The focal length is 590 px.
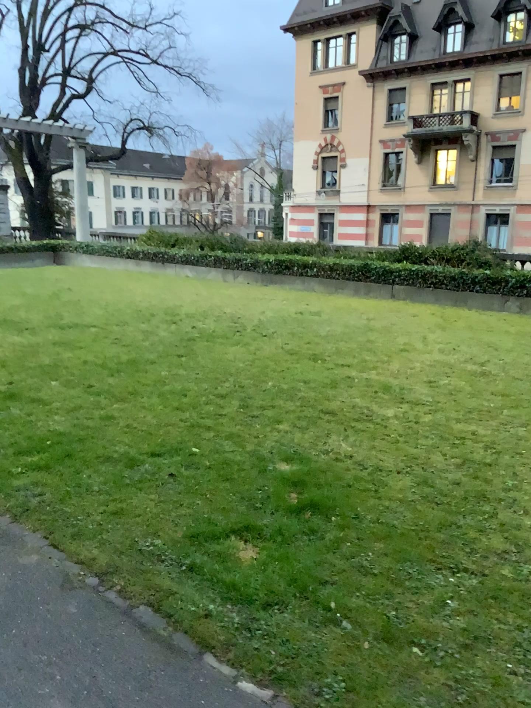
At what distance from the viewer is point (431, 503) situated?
10.3 ft

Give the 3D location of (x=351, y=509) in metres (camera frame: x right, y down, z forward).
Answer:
(0.45, 0.85, 3.07)

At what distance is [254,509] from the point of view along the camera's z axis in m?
3.08

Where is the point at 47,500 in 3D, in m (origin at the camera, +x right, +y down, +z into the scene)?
(-1.18, 0.84, 3.19)

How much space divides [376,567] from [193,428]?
6.49ft

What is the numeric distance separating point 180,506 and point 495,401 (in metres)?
2.95

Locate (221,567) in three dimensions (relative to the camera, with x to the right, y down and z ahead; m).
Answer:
(-0.19, 0.96, 2.57)

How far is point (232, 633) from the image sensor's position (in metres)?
2.17

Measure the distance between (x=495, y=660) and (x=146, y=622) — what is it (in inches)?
49.3

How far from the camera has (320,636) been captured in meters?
2.14

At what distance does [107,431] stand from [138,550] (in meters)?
1.59

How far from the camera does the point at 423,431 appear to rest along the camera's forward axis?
416 centimetres

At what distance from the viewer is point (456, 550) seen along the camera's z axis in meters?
2.69

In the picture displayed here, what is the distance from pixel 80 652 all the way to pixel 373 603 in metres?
1.11

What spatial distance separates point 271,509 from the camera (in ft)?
10.1

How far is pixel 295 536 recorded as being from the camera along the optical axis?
110 inches

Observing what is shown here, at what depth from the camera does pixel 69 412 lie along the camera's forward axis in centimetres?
453
